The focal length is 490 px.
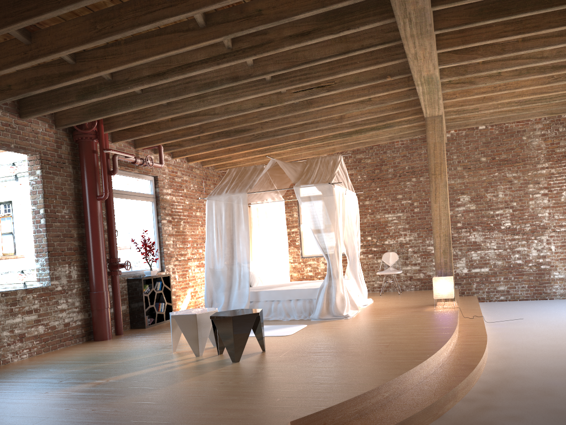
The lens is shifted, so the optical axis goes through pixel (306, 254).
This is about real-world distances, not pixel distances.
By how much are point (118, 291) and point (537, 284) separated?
804 cm

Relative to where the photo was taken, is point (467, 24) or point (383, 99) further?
point (383, 99)

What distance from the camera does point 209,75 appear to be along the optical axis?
616 centimetres

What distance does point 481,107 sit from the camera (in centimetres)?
905

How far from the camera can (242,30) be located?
4.74 metres

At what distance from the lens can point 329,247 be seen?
767cm

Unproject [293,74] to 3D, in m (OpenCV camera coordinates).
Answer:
(-0.19, -2.37, 6.44)

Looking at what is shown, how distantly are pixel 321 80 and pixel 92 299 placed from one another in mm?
4505

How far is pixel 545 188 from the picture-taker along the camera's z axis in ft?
32.5

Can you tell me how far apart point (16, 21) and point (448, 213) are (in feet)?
20.5

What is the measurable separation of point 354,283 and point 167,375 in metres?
5.10

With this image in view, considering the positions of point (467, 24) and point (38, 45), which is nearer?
point (38, 45)

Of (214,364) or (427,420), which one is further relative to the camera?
(214,364)

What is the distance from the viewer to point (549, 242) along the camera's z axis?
990cm

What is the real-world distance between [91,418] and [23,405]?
3.05ft

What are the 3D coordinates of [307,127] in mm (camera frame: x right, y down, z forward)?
(-4, -2314, 8843)

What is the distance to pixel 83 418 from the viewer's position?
144 inches

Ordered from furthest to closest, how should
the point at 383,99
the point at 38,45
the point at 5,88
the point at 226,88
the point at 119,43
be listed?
the point at 383,99
the point at 226,88
the point at 5,88
the point at 119,43
the point at 38,45

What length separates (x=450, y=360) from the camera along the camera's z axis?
16.9 feet

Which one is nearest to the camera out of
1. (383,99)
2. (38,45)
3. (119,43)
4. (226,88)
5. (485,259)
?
(38,45)

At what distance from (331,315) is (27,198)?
1753 cm

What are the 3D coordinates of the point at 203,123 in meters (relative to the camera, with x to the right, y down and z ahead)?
(-1.62, -2.04, 7.57)

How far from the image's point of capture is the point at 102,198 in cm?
714
